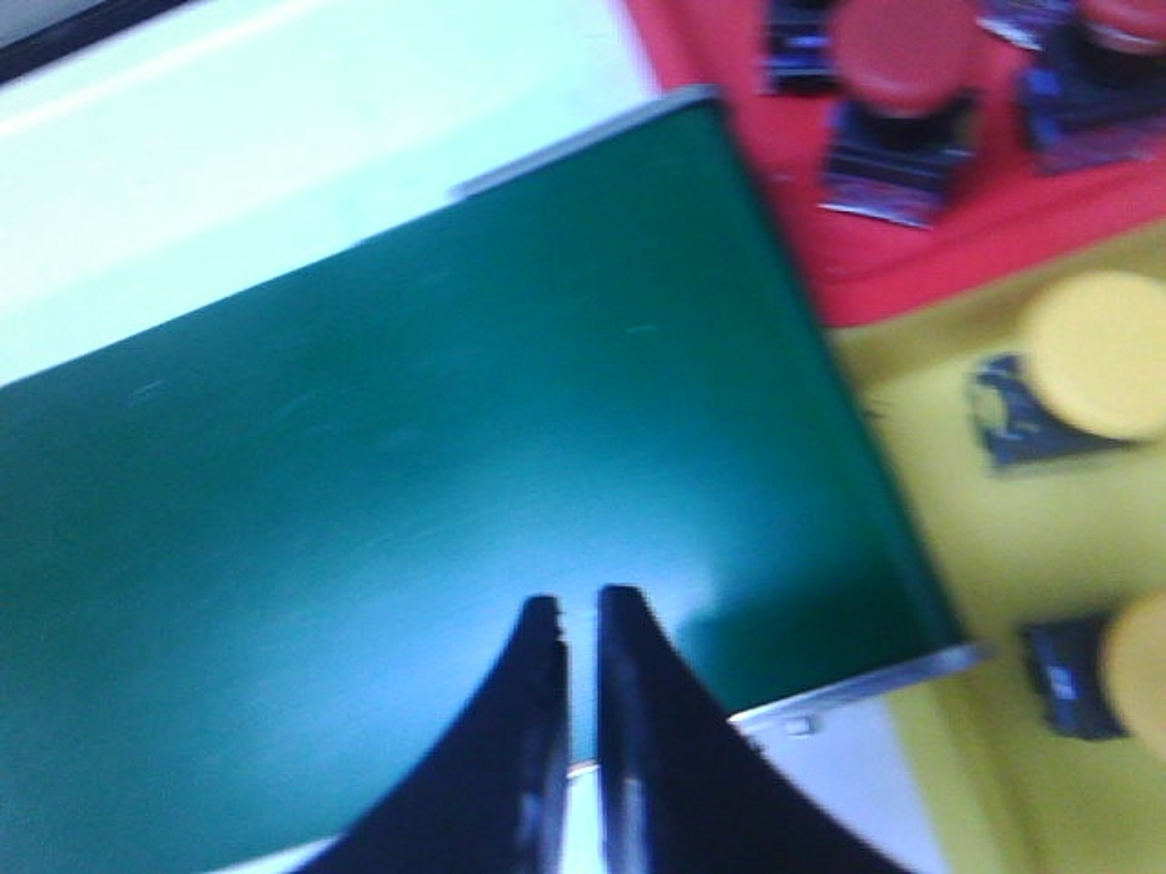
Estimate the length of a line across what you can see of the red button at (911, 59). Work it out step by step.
True span ≈ 3.3 cm
Endpoints: (835, 59), (973, 59)
Apparent span = 973 - 835 = 138 px
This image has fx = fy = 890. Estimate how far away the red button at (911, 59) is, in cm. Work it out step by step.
Distance = focal length * true span / apparent span = 890 * 3.3 / 138 = 21.3 cm
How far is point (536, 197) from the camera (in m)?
0.244
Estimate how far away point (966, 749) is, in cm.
24.0
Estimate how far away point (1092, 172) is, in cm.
28.6
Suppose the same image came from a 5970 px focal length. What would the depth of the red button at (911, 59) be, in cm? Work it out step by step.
Distance = focal length * true span / apparent span = 5970 * 3.3 / 138 = 142.8 cm
